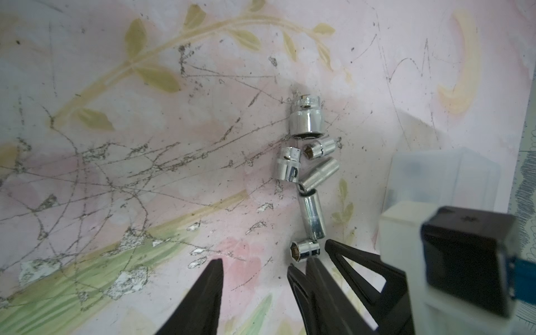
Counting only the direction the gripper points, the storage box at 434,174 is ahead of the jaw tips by twelve centimetres.
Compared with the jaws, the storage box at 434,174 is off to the right.
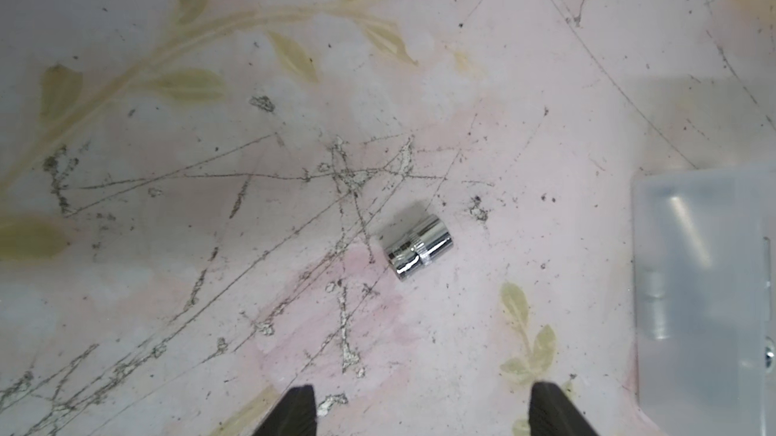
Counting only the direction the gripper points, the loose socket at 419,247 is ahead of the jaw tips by eight centimetres.
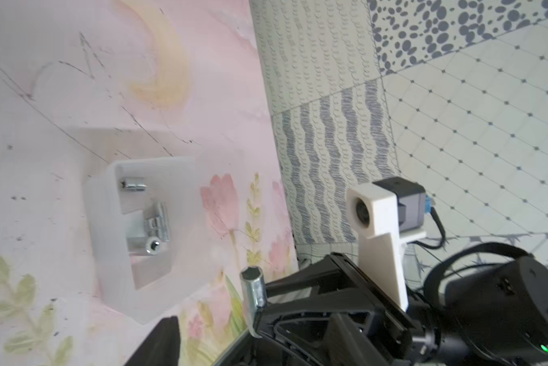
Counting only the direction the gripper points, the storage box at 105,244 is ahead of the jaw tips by fifteen centimetres.
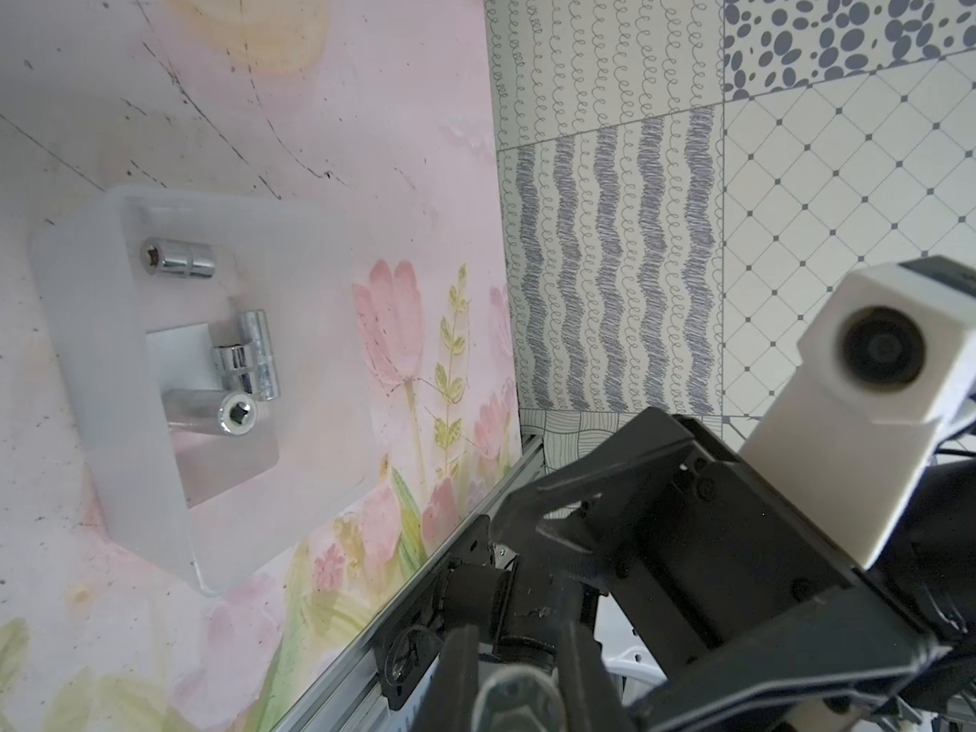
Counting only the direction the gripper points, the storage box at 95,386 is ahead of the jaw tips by ten centimetres.
